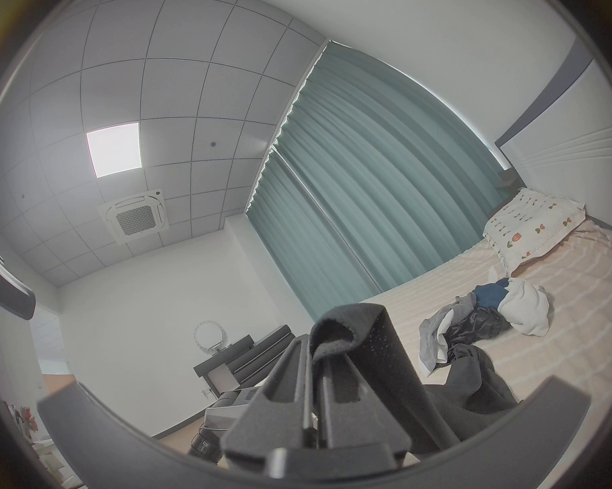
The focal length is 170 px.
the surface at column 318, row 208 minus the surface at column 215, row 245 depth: -1.09 meters
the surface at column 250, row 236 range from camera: 3.40 meters
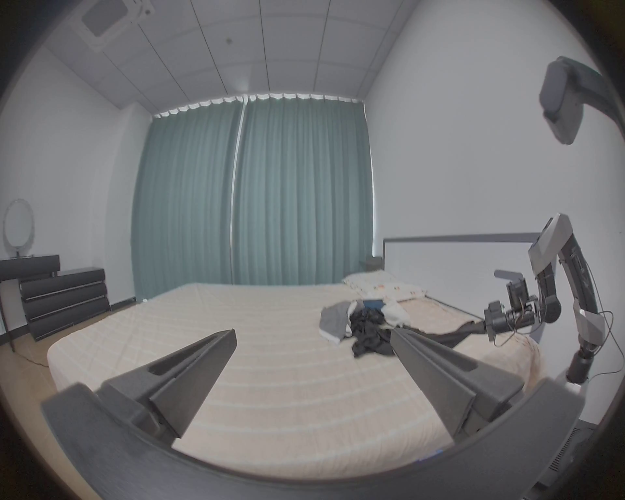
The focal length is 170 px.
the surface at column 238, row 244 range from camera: 1.88 meters
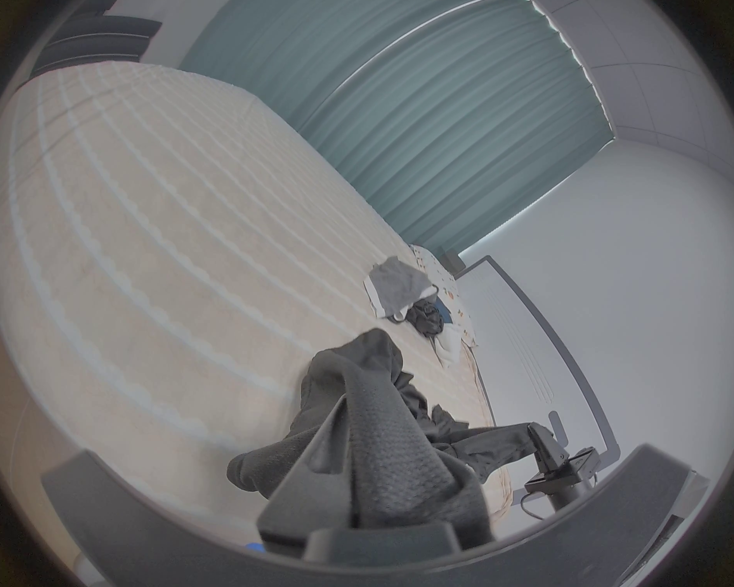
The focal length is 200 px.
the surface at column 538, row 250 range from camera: 1.10 meters
